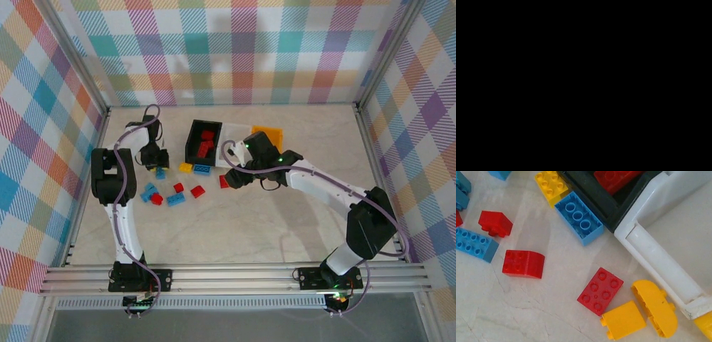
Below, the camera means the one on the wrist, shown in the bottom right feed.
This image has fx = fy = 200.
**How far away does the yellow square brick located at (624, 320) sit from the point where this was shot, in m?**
0.217 metres.

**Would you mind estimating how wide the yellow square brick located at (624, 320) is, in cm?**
My estimate is 3.9 centimetres.

